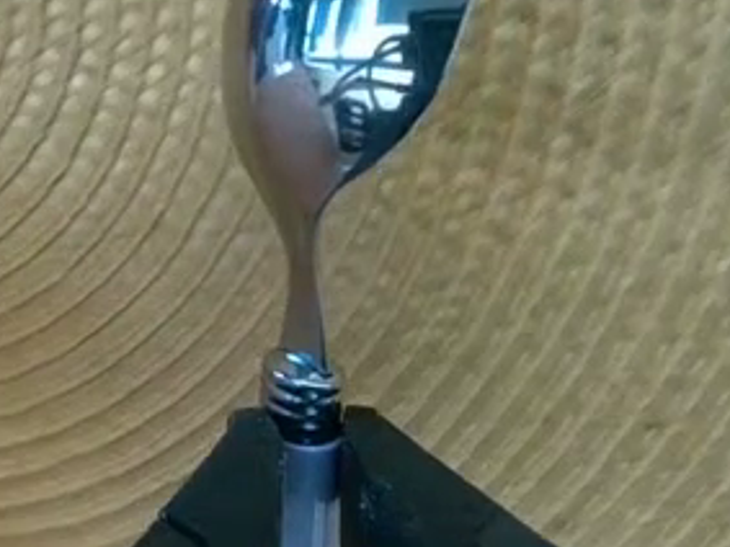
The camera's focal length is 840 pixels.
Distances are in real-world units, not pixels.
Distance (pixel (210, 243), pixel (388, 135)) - 3.7 cm
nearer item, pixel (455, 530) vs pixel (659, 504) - Pixel (455, 530)
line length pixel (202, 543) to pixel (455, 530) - 2.2 cm
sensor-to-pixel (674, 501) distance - 12.4 cm
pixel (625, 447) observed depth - 12.3 cm
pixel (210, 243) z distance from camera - 12.4 cm
